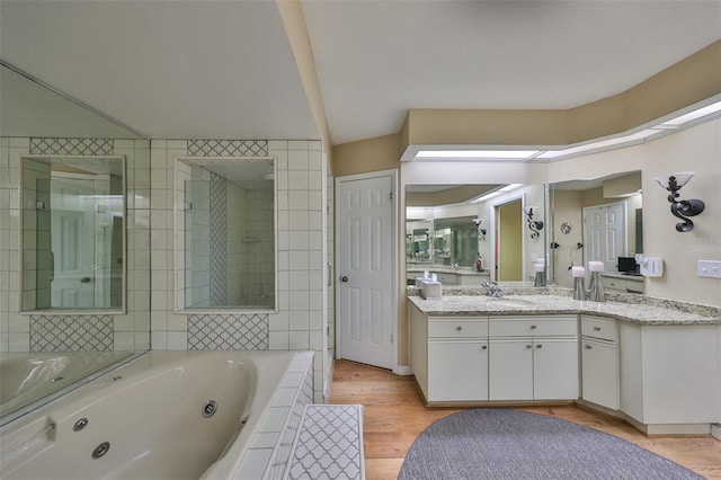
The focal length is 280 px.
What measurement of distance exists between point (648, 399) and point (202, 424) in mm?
2848

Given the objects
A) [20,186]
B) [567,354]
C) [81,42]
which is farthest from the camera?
[567,354]

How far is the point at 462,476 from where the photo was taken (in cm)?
158

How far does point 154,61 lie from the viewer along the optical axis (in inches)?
44.0

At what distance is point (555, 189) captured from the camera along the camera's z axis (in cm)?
271

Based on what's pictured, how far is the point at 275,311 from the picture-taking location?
1.99 metres

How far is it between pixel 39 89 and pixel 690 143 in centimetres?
392

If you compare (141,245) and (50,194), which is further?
(141,245)

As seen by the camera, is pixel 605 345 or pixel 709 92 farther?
pixel 605 345

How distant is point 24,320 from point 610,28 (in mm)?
3423

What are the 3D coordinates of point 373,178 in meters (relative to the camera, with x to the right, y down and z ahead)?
(0.13, -0.63, 2.92)

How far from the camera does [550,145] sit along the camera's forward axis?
230 centimetres

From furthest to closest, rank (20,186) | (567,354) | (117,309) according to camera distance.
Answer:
(567,354) > (117,309) > (20,186)

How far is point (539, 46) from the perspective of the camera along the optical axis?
5.11 feet

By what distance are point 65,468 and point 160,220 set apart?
1.35 m

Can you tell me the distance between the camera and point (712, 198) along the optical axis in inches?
75.4

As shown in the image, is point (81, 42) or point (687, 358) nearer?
point (81, 42)

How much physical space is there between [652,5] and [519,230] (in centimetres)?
180

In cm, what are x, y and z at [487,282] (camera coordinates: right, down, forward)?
(124, 41, 278)

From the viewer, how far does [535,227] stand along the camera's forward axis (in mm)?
2760

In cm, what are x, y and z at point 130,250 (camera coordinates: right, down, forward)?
(-155, 7, 191)

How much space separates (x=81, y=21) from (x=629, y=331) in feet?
10.7

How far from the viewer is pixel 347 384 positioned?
257 centimetres
